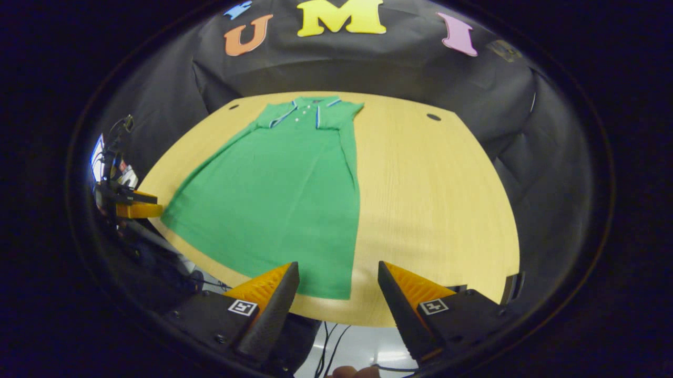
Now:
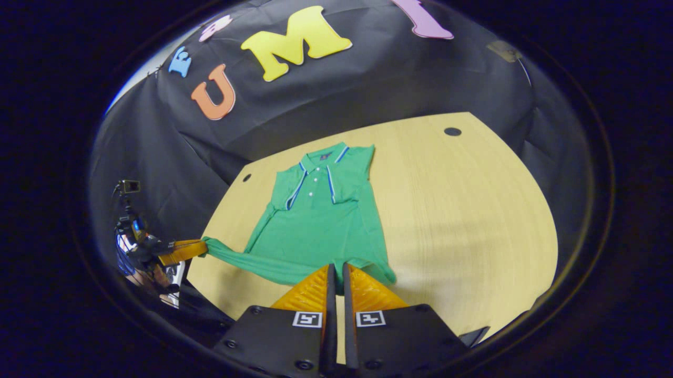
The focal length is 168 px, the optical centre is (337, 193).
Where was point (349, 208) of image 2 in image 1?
[330, 133]
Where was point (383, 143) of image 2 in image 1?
[372, 105]
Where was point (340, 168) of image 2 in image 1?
[329, 110]
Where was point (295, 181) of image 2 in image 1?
[284, 110]
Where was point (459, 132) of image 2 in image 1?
[442, 120]
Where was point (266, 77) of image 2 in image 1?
[299, 33]
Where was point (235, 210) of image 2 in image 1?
[212, 130]
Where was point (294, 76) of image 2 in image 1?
[323, 38]
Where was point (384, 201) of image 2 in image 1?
[361, 136]
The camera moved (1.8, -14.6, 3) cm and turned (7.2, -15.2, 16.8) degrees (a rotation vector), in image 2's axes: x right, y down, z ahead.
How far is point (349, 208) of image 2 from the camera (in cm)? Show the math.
Same point in image 1: (330, 133)
Lens distortion: too large to triangulate
Estimated depth: about 35.0 cm
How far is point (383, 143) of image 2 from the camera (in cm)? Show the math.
Same point in image 1: (372, 105)
Lens distortion: too large to triangulate
Estimated depth: about 47.4 cm
